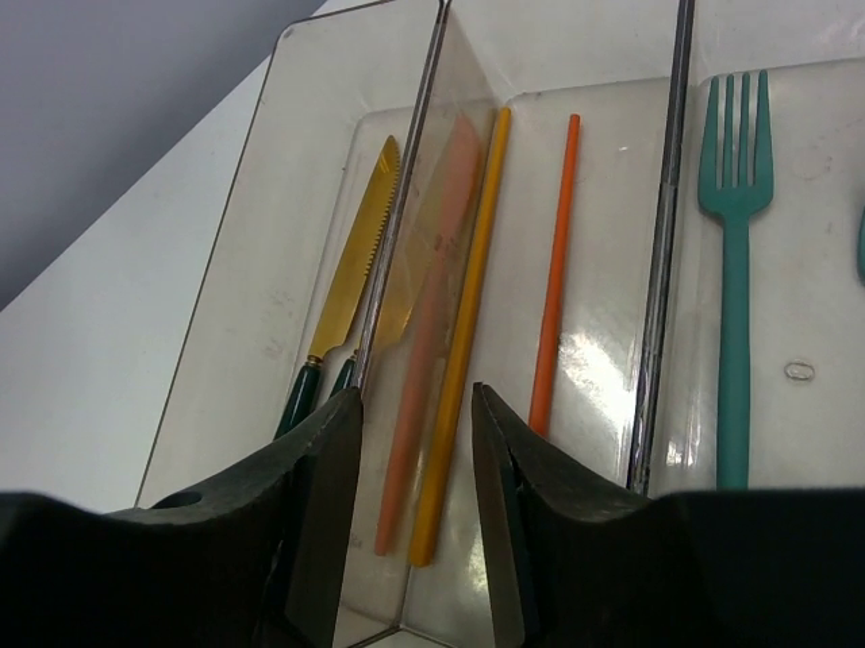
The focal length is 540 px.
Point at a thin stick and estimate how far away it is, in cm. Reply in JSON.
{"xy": [425, 536], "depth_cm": 18.8}
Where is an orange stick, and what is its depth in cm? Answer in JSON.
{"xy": [550, 327], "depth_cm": 19.5}
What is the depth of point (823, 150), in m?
0.176
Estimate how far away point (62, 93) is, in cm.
31.2
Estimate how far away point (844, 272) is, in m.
0.164
